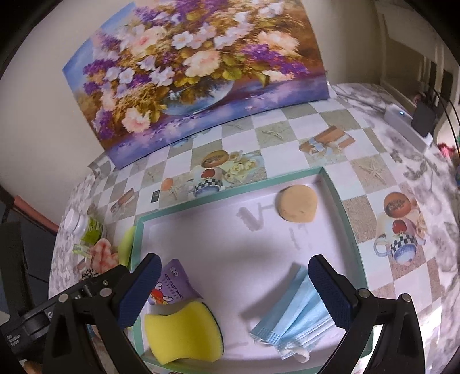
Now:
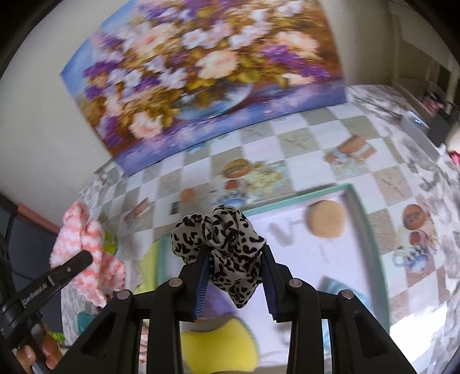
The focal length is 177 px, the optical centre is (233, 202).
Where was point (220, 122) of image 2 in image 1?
[204, 117]
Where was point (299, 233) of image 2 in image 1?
[269, 217]
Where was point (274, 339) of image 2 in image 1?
[240, 329]
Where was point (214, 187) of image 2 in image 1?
[192, 176]
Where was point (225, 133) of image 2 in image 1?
[209, 128]
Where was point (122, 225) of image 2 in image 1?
[108, 214]
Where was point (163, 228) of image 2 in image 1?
[142, 215]
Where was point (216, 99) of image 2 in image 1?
[200, 96]
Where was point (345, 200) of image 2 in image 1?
[319, 186]
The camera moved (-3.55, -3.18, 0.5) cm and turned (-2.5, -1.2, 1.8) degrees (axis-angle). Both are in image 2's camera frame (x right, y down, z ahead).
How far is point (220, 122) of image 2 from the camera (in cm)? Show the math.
Same point in image 1: (204, 117)
Lens distortion: too large to triangulate
Depth ≈ 33.2 cm
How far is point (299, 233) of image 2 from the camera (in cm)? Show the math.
Same point in image 1: (269, 217)
Lens distortion: too large to triangulate
Depth ≈ 21.5 cm
